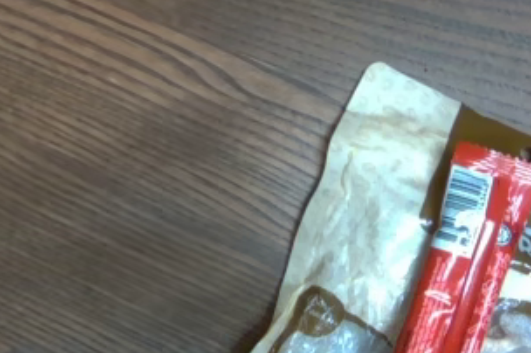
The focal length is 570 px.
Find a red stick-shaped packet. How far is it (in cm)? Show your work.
Pixel: (495, 182)
Endpoints: (404, 327), (479, 352)
Size in pixels = √((479 − 404)² + (352 − 327)²) = 79 px
True size ≈ 2.7 cm
Depth = focal length × true size ÷ size in pixels = 570 × 2.7 ÷ 79 = 19.5 cm
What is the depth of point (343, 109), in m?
0.252
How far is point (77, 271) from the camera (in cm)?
25.8
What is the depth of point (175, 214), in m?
0.255
